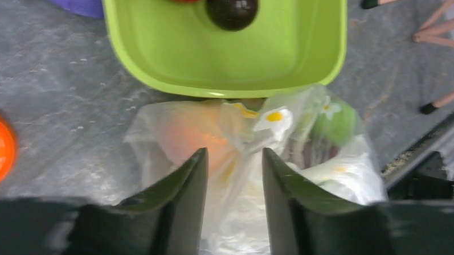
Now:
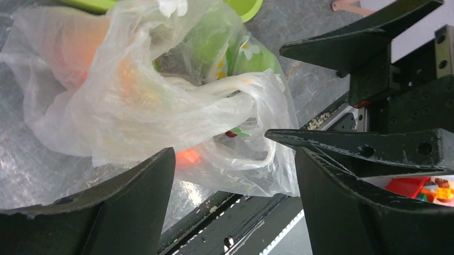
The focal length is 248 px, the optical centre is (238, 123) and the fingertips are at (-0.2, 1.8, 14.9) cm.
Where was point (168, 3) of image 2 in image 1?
[281, 129]
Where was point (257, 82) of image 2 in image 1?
[353, 170]
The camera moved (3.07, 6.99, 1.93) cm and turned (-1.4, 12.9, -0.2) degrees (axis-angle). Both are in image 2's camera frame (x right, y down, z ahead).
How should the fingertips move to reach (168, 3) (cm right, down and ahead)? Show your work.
Match in image 1: (281, 129)
Lens distortion: small
With the camera's turn undone = (281, 129) rotated by (1.4, -12.9, 0.2) degrees = (225, 123)
Disparity in y = 123 - 3 = 120 px
Pixels from centre = 123 - 123 = 0 px
Depth = (focal length × move down - pixels from centre × move ahead) / disparity = (248 × 6.99 - 0 × 1.93) / 120 = (1733.52 - 0) / 120 = 1733.52 / 120 = 14.4 cm
Right of the camera = (x - centre x) × depth / focal length = (168 - 238) × 14.4 / 248 = -4.1 cm
Down from the camera = (y - centre y) × depth / focal length = (3 - 123) × 14.4 / 248 = -7.0 cm
From the fingertips = (right, down, depth) - fingertips = (-4.1, -7.0, 14.4) - (-0.2, 1.8, 14.9) = (-3.9, -8.8, -0.5) cm
Between the fingers? no
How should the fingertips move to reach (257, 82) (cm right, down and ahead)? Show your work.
Match in image 1: (353, 170)
Lens distortion: small
With the camera's turn undone = (353, 170) rotated by (1.4, -12.9, 0.2) degrees = (290, 161)
Disparity in y = 161 - 82 = 79 px
Pixels from centre = 161 - 123 = 38 px
Depth = (focal length × move down - pixels from centre × move ahead) / disparity = (248 × 6.99 - 38 × 1.93) / 79 = (1733.52 - 73.34) / 79 = 1660.18 / 79 = 21.0 cm
Right of the camera = (x - centre x) × depth / focal length = (257 - 238) × 21.0 / 248 = 1.6 cm
Down from the camera = (y - centre y) × depth / focal length = (82 - 123) × 21.0 / 248 = -3.5 cm
From the fingertips = (right, down, depth) - fingertips = (1.6, -3.5, 21.0) - (-0.2, 1.8, 14.9) = (1.8, -5.3, 6.1) cm
Between the fingers? no
